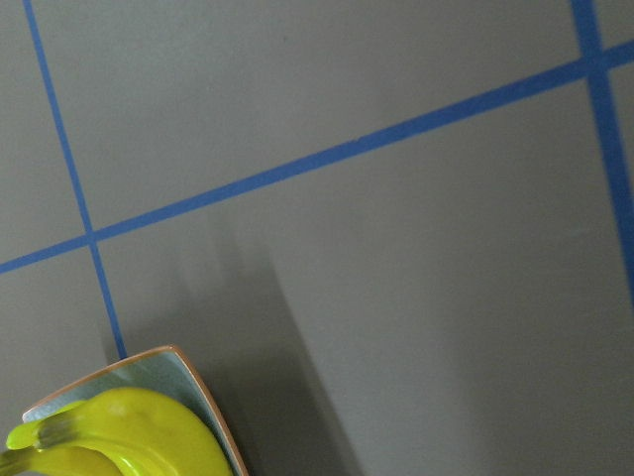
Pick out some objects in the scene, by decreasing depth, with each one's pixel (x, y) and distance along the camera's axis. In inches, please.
square bowl: [165, 369]; 12.9 in
yellow banana: [143, 431]; 12.0 in

